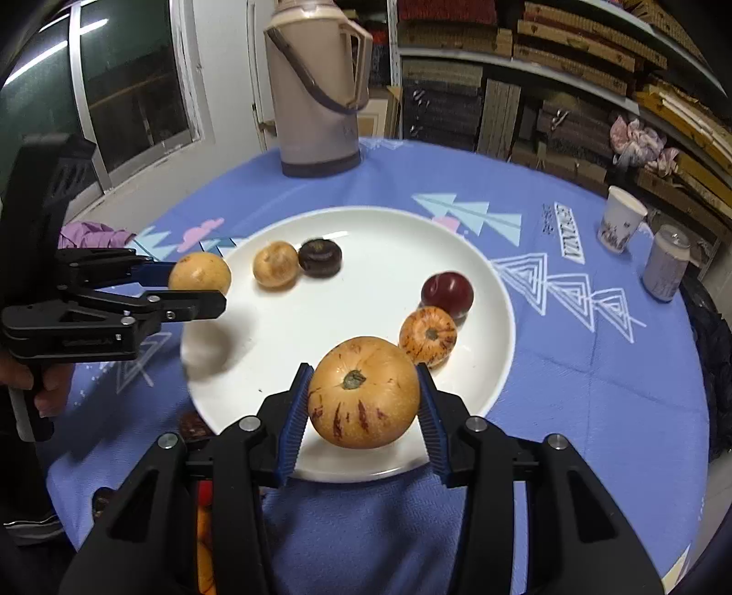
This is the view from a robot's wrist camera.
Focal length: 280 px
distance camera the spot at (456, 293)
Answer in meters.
0.192 meters

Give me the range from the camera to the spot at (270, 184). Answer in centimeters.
46.0 centimeters

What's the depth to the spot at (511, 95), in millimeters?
853 millimeters

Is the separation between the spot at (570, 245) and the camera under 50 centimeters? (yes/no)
yes

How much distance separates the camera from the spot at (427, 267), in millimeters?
258 millimeters

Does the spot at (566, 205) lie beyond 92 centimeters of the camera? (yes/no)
no

